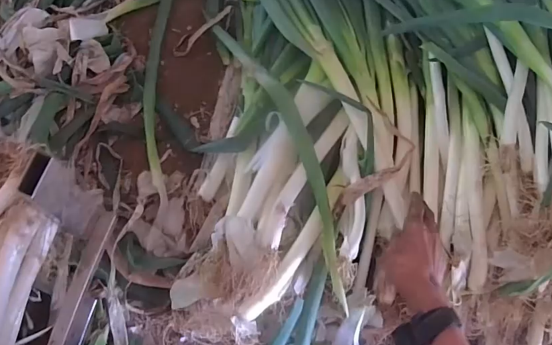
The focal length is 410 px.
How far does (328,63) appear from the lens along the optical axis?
0.642 m

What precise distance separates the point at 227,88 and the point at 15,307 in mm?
523

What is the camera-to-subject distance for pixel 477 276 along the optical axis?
55.6 centimetres

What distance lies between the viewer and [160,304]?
614mm

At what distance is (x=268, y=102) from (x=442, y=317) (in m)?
0.418

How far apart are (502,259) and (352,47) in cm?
41.3

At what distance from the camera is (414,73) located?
0.685 m

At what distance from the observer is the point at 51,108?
2.169 ft

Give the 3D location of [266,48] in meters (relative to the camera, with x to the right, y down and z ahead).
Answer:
(-0.016, -0.219, 0.702)

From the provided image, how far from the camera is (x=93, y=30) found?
2.235 ft

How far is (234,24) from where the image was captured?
80.3 centimetres

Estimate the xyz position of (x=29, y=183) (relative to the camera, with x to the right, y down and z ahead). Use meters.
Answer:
(-0.200, -0.001, 0.295)

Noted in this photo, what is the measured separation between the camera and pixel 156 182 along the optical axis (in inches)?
25.94

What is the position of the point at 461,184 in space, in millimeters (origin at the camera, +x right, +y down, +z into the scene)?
(290, 9, 603)

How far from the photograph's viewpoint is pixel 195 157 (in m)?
0.702
